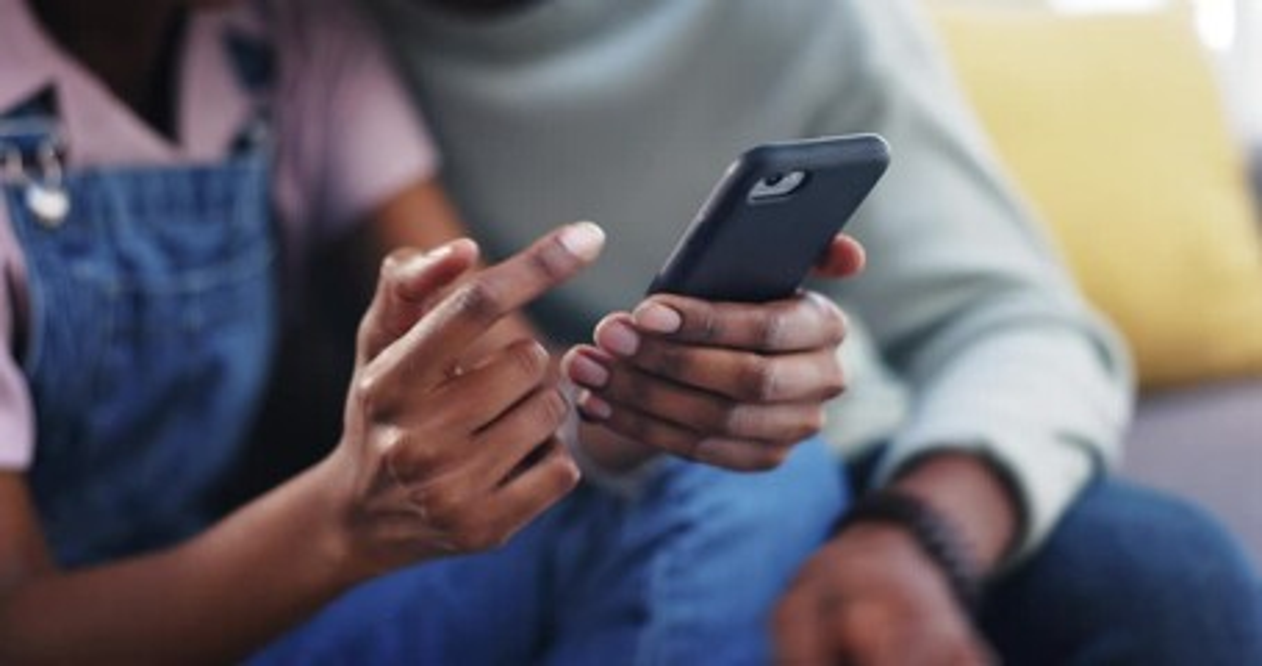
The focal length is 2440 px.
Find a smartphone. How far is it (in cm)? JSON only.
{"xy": [772, 217], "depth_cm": 98.9}
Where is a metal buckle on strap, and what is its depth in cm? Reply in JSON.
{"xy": [48, 190], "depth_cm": 115.0}
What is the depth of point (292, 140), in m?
1.32
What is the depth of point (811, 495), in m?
1.18
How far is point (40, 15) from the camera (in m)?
1.18
